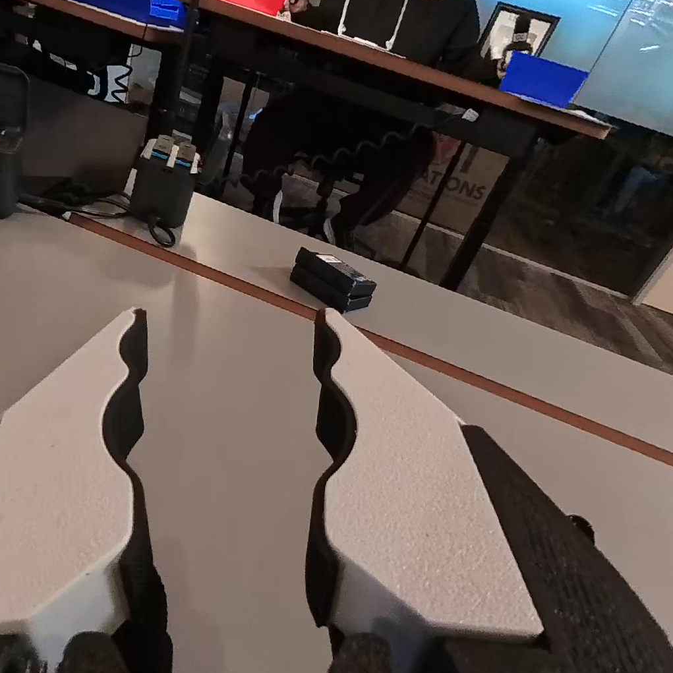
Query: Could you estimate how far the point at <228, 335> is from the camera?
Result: Roughly 324mm
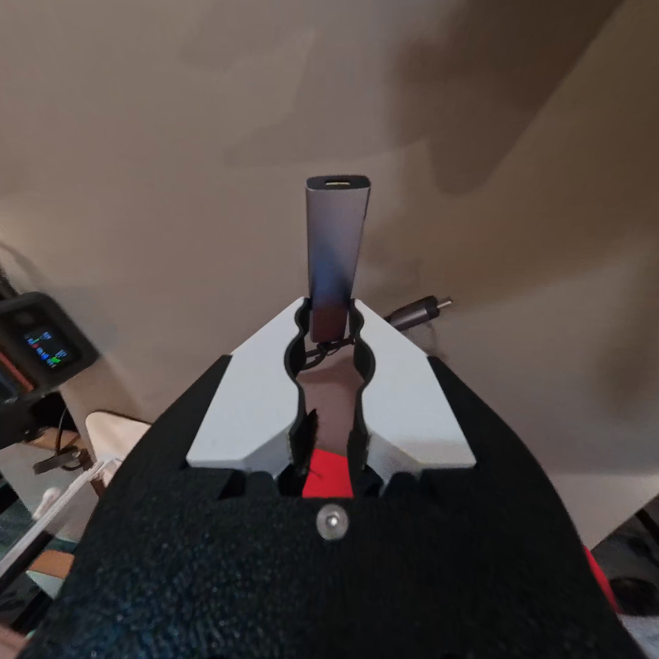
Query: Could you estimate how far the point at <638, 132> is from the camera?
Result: Roughly 134mm
